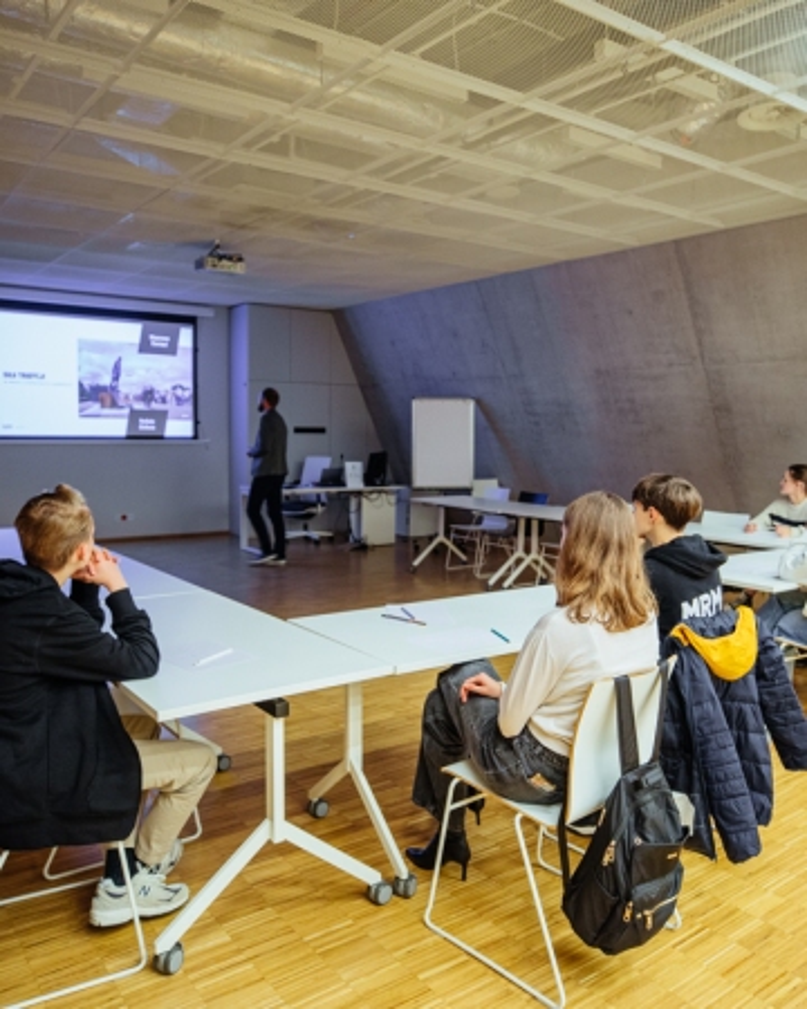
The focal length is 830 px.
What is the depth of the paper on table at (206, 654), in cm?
248.0
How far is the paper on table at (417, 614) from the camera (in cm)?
308.2
